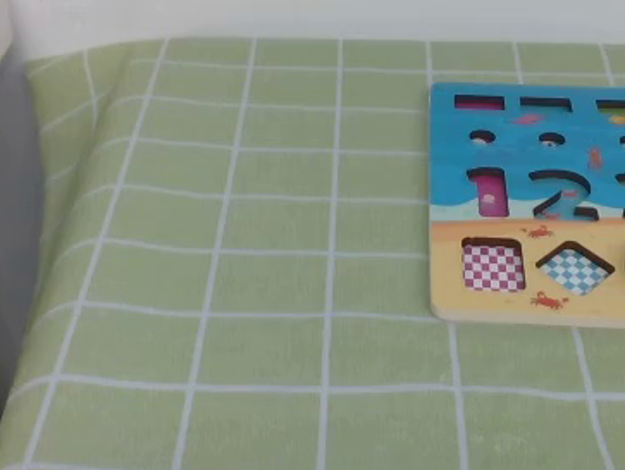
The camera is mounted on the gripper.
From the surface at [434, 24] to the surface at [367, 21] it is 4cm.
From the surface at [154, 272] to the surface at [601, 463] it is 19cm.
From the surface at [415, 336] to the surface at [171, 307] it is 10cm.
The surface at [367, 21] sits 61cm from the camera.
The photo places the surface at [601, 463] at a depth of 35cm.
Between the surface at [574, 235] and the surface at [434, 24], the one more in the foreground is the surface at [574, 235].
